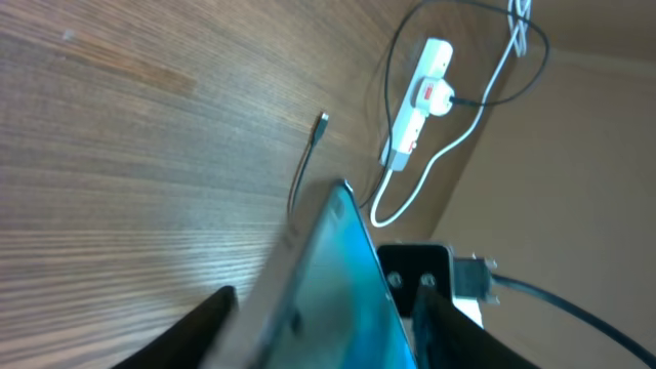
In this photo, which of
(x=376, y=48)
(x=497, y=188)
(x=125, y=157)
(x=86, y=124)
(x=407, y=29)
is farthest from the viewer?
(x=497, y=188)

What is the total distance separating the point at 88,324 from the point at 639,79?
0.976m

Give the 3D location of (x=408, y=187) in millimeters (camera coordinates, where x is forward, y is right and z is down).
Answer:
(657, 157, 4)

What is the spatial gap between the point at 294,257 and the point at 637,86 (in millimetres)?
901

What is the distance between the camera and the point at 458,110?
2.221ft

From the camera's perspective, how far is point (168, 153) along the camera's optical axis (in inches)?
10.93

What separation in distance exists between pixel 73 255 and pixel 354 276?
277 mm

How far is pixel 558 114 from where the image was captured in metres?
0.740

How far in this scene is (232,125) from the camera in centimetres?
31.1

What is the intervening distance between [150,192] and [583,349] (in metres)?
0.861

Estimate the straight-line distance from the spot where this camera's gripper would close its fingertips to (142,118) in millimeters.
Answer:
227

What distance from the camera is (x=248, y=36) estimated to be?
0.286 m

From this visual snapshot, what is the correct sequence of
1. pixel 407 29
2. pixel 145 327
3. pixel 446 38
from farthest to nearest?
pixel 446 38 → pixel 407 29 → pixel 145 327

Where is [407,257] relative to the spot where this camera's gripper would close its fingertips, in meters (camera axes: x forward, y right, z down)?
(0.087, 0.044, 0.006)

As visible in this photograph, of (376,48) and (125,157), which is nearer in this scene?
(125,157)

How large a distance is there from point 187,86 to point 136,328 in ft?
0.798

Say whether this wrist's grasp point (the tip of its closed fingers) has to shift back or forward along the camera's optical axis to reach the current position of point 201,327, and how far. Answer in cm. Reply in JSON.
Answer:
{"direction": "back", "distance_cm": 2.6}

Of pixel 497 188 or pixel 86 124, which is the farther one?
pixel 497 188

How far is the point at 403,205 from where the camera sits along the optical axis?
2.197ft

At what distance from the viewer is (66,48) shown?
8.01 inches

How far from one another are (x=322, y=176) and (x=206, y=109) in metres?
0.192

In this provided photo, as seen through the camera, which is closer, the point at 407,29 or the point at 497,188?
the point at 407,29

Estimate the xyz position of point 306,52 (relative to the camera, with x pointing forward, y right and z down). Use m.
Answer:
(0.339, -0.022, -0.136)

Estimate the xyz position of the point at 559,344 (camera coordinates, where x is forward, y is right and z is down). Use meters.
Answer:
(0.710, 0.498, 0.345)

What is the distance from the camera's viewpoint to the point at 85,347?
0.972 feet

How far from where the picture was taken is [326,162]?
1.433 ft

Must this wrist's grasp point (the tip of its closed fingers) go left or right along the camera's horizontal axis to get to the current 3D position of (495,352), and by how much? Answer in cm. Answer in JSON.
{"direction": "right", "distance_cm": 3.0}
